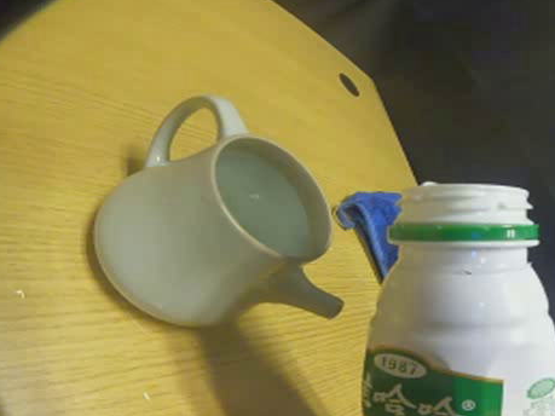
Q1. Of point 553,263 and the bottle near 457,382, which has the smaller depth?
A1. That would be the bottle near 457,382.

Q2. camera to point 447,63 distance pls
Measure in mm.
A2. 530 millimetres, roughly.

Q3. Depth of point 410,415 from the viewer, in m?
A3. Around 0.072 metres.

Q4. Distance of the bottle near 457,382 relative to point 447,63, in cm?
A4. Best guess: 61.3 centimetres.

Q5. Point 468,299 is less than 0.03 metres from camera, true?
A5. no

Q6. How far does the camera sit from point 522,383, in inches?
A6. Roughly 2.4 inches.

